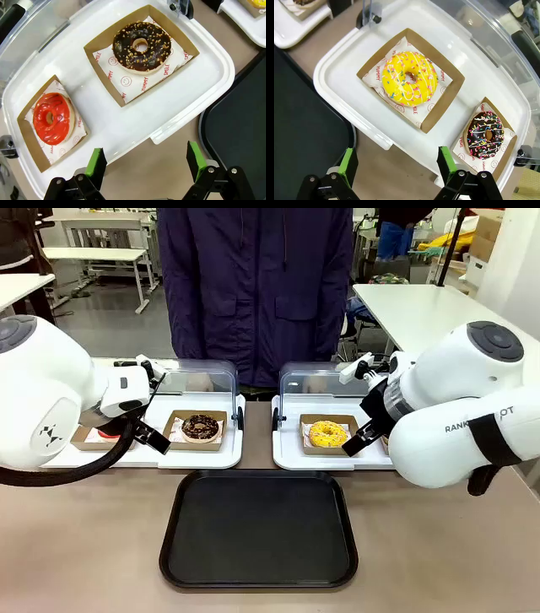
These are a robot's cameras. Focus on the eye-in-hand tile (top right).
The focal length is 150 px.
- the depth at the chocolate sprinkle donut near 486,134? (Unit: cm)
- 24.9 cm.
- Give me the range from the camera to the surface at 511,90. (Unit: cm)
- 32.4 cm.
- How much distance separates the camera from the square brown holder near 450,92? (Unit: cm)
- 26.2 cm.
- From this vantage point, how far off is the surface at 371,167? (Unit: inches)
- 9.1 in.
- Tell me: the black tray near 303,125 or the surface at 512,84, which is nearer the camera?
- The black tray near 303,125.
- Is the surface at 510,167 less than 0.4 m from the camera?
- Yes.
